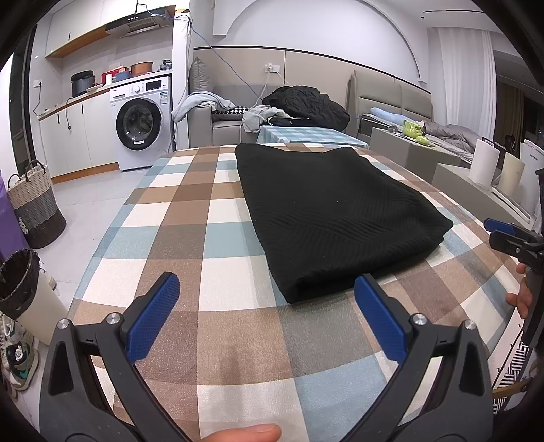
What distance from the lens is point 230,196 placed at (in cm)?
35.5

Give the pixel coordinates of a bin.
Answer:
[24,289]

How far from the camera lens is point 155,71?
194.3 centimetres

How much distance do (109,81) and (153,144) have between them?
1.130 meters

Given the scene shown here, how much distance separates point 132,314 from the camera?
0.066 meters

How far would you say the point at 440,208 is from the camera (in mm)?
341

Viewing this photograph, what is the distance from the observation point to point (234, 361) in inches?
5.11

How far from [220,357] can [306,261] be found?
0.394ft

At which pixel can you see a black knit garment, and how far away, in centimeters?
[333, 211], 27.5 centimeters

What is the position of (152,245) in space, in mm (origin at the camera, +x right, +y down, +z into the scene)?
(-146, 41, 238)

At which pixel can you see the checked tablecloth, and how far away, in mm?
(211,245), 247 mm

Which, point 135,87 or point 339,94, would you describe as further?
point 339,94

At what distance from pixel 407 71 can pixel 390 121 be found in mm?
1643

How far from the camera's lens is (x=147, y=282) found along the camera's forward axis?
18.9 cm

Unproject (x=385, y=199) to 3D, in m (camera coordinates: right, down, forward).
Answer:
(0.190, -0.023, 0.294)

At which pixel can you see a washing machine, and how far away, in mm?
[143, 126], 1929 mm

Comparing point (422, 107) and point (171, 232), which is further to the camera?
point (422, 107)

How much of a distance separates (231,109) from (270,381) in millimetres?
2247

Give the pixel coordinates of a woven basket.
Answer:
(36, 207)

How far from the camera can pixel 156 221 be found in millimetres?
285

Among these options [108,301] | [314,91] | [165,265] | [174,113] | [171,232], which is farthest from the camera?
[314,91]

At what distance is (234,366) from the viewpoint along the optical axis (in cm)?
12.6
